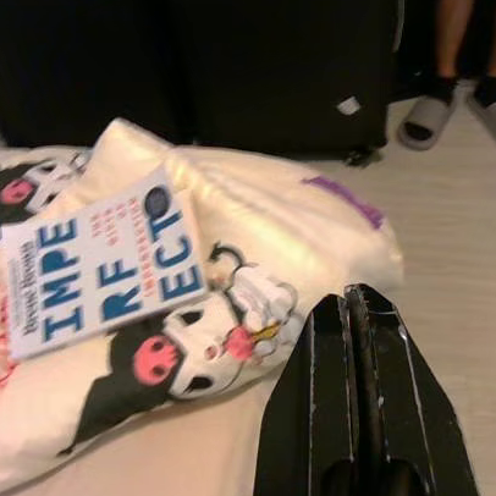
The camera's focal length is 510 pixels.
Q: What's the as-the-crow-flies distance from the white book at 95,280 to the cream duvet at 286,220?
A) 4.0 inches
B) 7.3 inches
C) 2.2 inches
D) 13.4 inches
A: B) 7.3 inches
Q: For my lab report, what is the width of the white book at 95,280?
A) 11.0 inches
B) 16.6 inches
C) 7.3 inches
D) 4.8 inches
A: C) 7.3 inches
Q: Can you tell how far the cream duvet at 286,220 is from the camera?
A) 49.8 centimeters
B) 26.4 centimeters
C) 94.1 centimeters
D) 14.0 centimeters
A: A) 49.8 centimeters
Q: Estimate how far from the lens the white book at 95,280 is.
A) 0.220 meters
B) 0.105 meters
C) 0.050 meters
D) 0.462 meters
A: D) 0.462 meters
